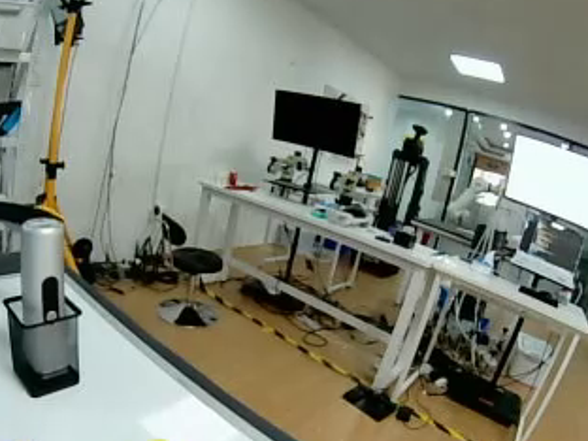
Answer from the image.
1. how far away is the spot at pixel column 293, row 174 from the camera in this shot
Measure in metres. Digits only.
3.359
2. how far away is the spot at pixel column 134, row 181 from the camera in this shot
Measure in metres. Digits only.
2.739
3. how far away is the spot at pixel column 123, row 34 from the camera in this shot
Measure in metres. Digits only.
2.333
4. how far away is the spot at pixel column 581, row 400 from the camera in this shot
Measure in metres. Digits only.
2.159
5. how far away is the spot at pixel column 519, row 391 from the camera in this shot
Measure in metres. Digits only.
2.190
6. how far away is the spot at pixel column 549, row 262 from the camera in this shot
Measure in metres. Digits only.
1.800
